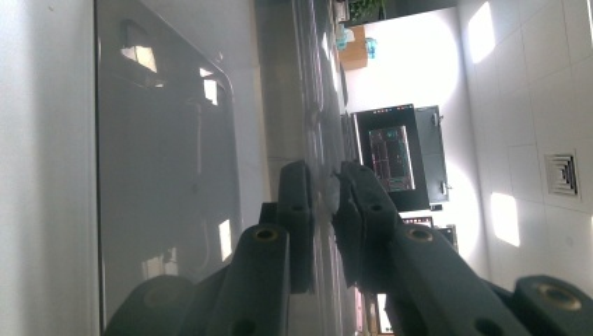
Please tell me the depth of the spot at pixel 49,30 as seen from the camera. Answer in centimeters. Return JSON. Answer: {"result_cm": 12.6}
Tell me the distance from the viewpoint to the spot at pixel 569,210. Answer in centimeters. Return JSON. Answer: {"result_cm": 253.4}
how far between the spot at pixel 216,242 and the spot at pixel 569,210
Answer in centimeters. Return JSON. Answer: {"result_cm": 331.0}
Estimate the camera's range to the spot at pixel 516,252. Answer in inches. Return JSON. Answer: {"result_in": 129.9}
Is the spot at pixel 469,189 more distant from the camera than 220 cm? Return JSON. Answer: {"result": true}
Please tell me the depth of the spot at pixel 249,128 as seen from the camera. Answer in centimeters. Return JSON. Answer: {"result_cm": 34.4}
